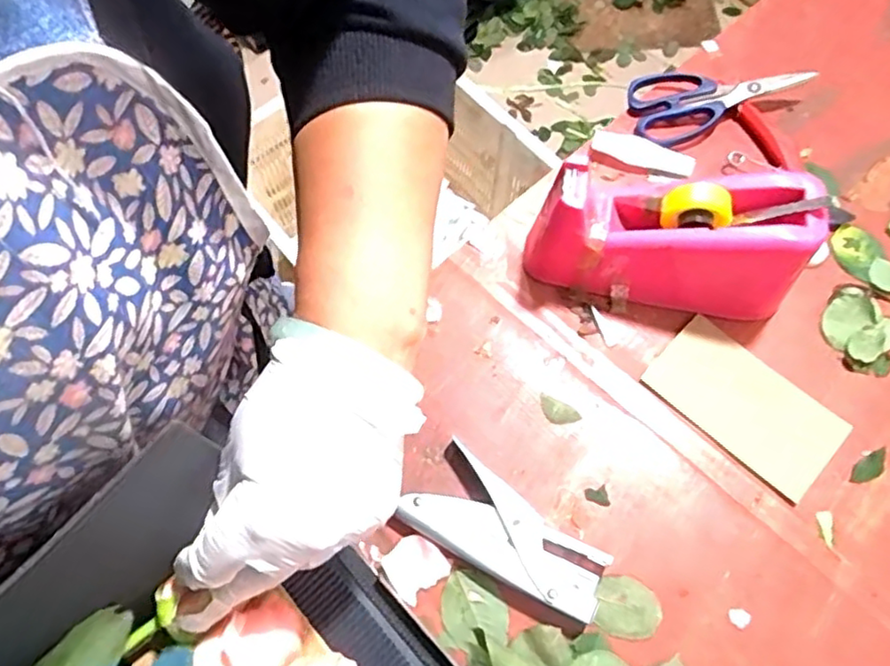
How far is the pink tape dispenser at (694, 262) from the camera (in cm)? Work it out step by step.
Edges: (530, 227), (818, 249)
Physical size: about 22.6 cm
Size in the image = sqrt((818 - 530)^2 + (249 - 227)^2) = 289 px
Focal length: about 640 px
Distance from the camera = focal length * physical size / size in the image = 640 * 22.6 / 289 = 50.0 cm
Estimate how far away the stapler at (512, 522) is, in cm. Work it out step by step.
Edges: (413, 492), (587, 624)
Physical size: about 15.4 cm
Size in the image = sqrt((587 - 413)^2 + (624 - 492)^2) = 218 px
Distance from the camera = focal length * physical size / size in the image = 640 * 15.4 / 218 = 45.2 cm
